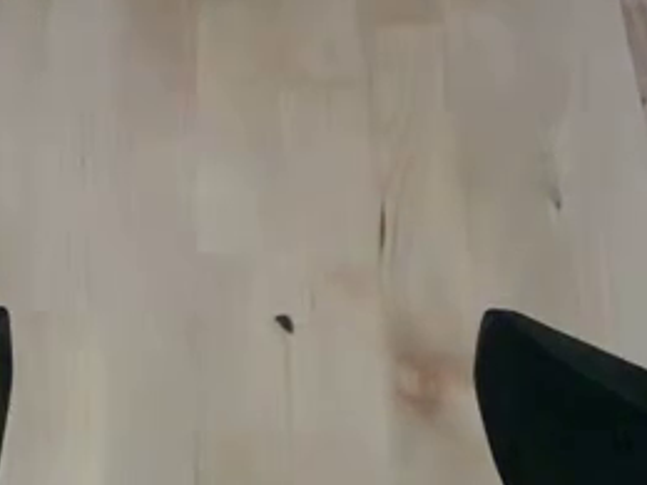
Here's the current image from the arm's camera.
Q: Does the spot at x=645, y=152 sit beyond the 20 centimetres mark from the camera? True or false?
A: True.
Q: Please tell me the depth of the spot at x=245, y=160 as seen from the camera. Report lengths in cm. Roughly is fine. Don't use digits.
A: Forty-five centimetres.
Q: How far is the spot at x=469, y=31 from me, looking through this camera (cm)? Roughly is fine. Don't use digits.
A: Forty-eight centimetres.
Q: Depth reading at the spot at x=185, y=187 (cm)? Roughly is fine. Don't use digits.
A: Forty-five centimetres.
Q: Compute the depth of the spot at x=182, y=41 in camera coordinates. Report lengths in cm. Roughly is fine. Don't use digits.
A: Forty-eight centimetres.
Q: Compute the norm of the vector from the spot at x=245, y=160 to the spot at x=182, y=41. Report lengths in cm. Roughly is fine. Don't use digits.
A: Nine centimetres.
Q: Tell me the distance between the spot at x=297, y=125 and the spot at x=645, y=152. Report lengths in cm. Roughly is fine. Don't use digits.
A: Eighteen centimetres.
